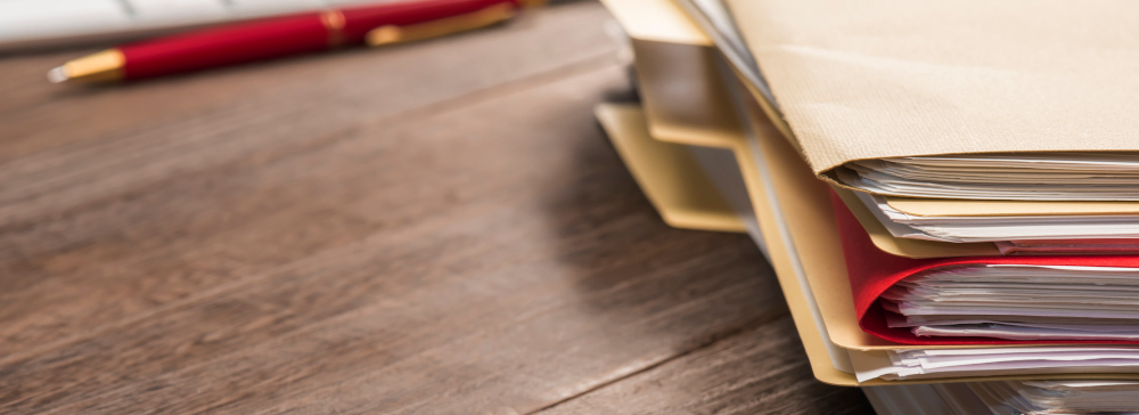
Query: between the surface at (421, 149) and the surface at (164, 346) which is further from camera
Result: the surface at (421, 149)
Query: Could you tell me how far apart the pen barrel at (227, 47) and the gold pen trim at (91, 68) really are? (in inches)
Result: 1.3 in
Query: Compute the depth of the gold pen trim at (91, 68) in camera coordinates. (in inches)
Result: 10.7 in
Query: camera to the pen barrel at (227, 47) distance pls
(in inches)
Result: 11.2 in
